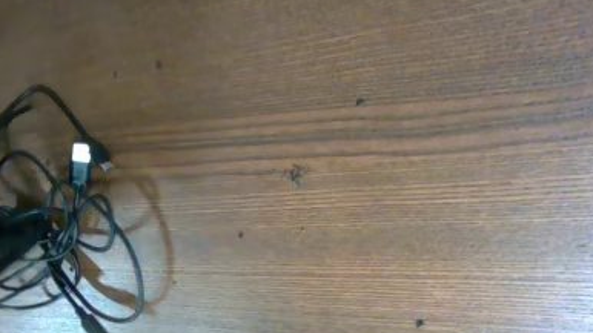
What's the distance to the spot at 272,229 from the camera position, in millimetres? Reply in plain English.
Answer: The z-distance from the camera to the spot at 272,229 is 320 mm.
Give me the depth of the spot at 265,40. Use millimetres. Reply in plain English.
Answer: Looking through the camera, the spot at 265,40 is about 298 mm away.
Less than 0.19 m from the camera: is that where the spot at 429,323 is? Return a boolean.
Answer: false
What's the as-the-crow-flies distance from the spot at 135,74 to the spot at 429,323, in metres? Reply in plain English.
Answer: The actual distance between the spot at 135,74 and the spot at 429,323 is close to 0.243 m.
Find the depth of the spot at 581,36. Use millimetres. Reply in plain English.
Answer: Seen from the camera, the spot at 581,36 lies at a depth of 254 mm.
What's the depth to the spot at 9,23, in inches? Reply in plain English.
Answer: The spot at 9,23 appears at a camera distance of 13.8 in.
